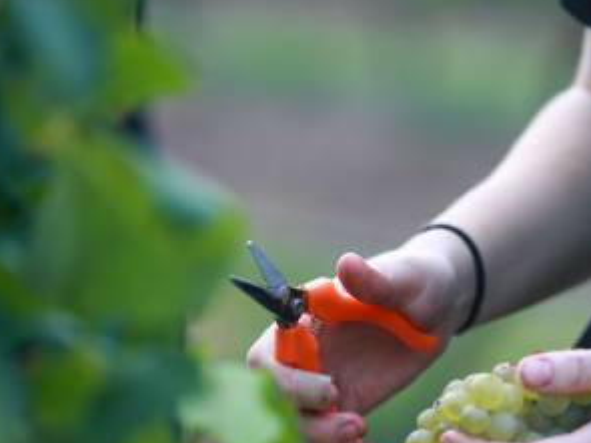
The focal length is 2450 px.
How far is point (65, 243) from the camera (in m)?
0.80
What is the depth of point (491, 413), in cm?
116.9
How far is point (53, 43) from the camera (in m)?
0.78
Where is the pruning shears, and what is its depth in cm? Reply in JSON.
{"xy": [319, 313], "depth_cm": 125.6}
